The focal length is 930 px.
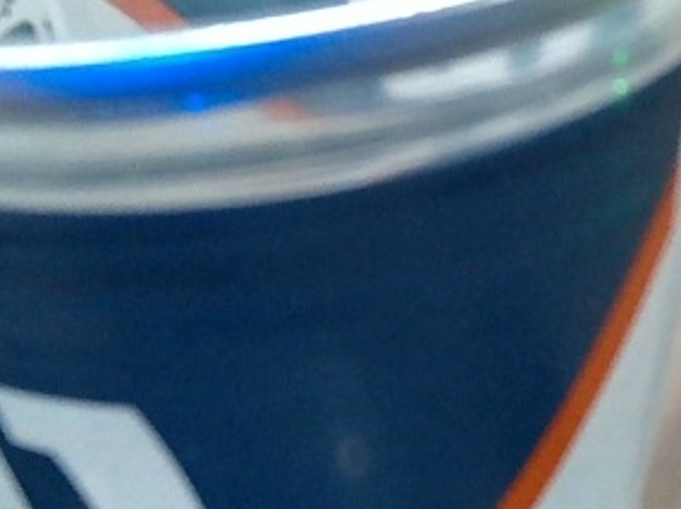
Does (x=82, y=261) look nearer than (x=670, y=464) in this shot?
Yes

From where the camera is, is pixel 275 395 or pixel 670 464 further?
pixel 670 464

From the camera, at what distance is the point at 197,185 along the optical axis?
6.4 cm

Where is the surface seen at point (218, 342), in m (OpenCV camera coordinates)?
(-0.009, 0.007, 0.071)

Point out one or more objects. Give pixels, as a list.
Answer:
- clear blue-and-white ball can [292, 264]

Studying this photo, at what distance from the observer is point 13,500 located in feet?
0.270

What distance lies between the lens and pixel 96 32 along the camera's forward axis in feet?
0.463

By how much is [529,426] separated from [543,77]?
0.108ft

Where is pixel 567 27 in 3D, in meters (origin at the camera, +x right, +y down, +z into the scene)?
(0.017, -0.017, 0.066)

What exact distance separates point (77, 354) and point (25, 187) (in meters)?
0.014

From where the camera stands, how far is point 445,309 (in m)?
0.073

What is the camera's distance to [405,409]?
0.250 feet

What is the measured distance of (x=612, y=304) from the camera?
0.268ft

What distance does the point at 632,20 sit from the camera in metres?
0.069

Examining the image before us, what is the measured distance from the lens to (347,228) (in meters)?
0.067

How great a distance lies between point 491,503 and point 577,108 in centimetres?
3.8
